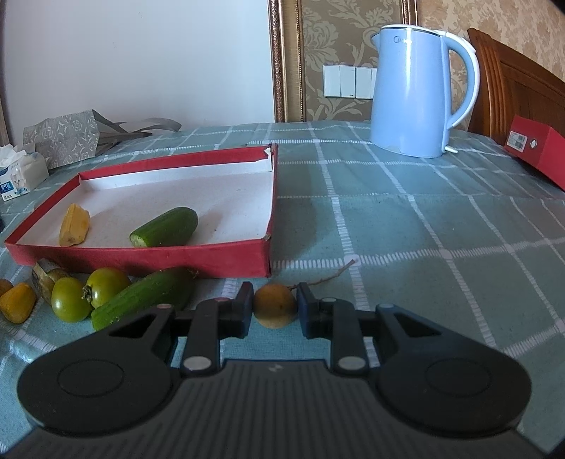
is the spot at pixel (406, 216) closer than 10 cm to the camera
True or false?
false
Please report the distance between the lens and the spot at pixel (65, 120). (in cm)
44.7 cm
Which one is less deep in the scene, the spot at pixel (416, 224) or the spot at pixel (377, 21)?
the spot at pixel (416, 224)
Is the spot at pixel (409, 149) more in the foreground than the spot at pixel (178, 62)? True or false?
true
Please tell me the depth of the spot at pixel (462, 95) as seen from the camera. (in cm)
62.0 cm
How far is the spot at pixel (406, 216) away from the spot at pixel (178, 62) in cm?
76.5 cm
